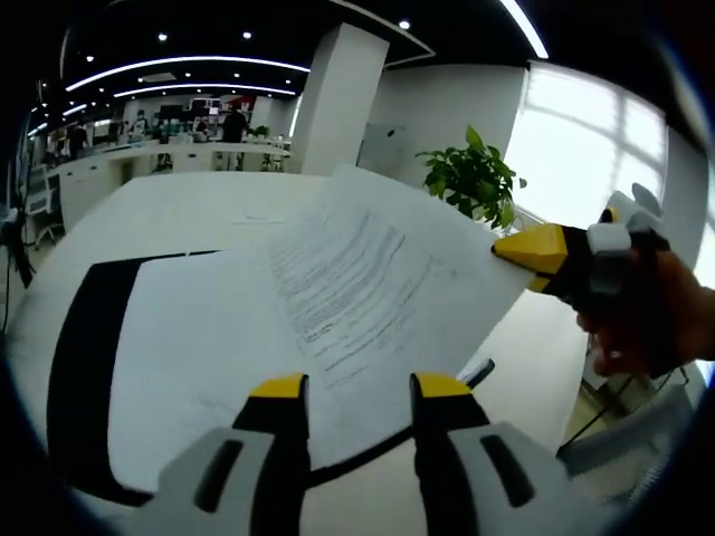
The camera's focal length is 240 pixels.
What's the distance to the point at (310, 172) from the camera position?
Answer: Roughly 2.61 m from the viewpoint.
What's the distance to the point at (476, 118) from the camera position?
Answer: Roughly 2.07 m from the viewpoint.
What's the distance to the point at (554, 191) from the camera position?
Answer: Roughly 1.56 m from the viewpoint.
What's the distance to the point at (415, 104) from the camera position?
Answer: Roughly 2.72 m from the viewpoint.
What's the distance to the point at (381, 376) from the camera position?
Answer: Roughly 0.17 m from the viewpoint.
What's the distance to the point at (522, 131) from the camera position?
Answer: Roughly 1.69 m from the viewpoint.
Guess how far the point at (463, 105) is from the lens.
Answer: About 2.16 m.
